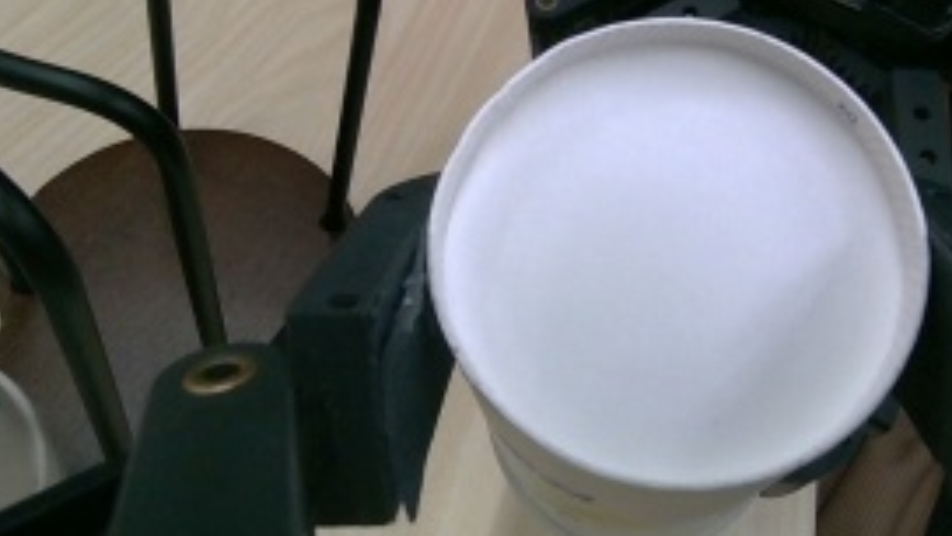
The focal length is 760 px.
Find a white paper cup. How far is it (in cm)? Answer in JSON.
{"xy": [677, 236], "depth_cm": 8.2}
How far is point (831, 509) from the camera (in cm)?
33.4
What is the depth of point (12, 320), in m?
0.219
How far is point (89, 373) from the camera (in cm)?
14.9
